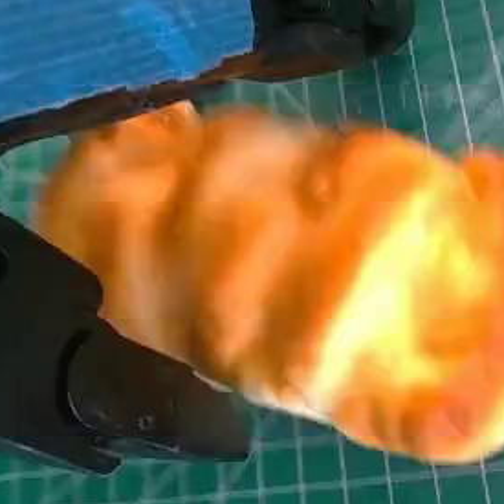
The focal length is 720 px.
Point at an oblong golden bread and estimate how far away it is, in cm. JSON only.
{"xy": [327, 290], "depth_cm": 12.2}
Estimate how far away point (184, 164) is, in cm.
14.9
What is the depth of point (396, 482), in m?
0.147
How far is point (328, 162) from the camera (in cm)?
13.4
